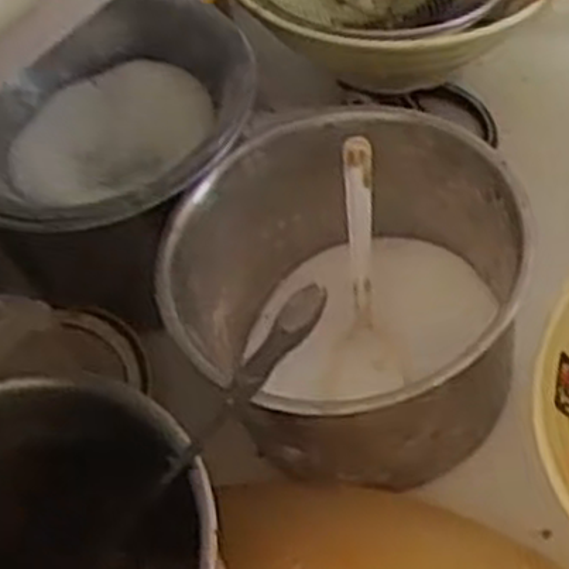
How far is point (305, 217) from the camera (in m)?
0.457
